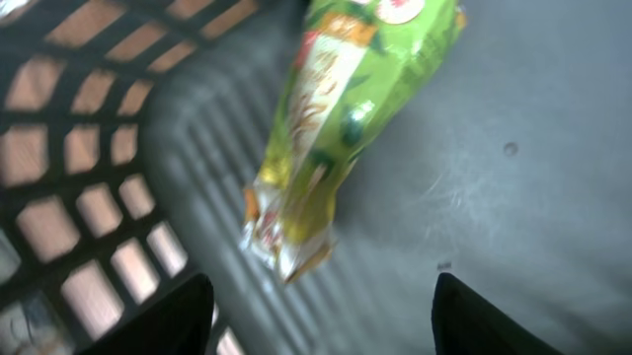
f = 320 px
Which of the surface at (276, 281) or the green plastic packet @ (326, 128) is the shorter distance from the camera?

Should be the green plastic packet @ (326, 128).

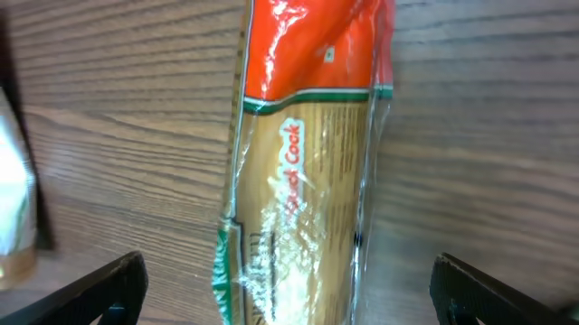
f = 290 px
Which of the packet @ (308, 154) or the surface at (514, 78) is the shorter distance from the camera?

Should be the packet @ (308, 154).

